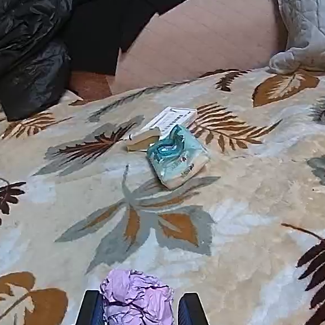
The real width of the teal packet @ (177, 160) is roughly 0.059m.
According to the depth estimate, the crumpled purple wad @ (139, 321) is 0.116m from the camera.
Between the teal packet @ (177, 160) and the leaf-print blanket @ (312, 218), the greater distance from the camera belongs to the teal packet.
